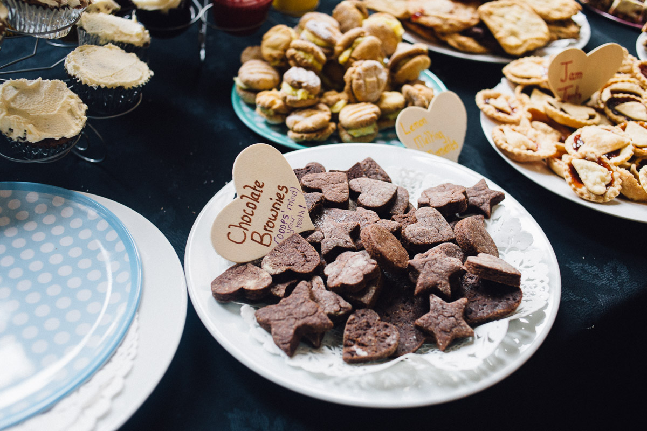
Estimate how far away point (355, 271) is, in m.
0.58
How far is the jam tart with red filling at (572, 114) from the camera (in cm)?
82.4
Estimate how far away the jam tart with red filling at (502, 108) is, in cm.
83.7
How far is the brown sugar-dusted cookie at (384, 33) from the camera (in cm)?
89.2
